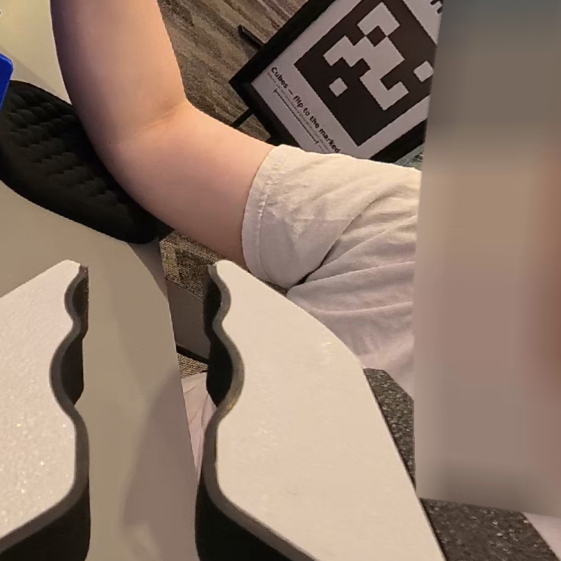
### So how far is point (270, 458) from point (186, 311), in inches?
It comes to 24.7 inches.

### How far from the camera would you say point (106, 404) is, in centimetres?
38.0 centimetres, roughly.

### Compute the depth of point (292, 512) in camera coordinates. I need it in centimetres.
About 7.1 centimetres from the camera.

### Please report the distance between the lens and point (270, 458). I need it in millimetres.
It's about 78 millimetres away.

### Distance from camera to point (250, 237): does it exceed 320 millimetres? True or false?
True

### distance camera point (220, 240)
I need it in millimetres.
I'd estimate 493 millimetres.

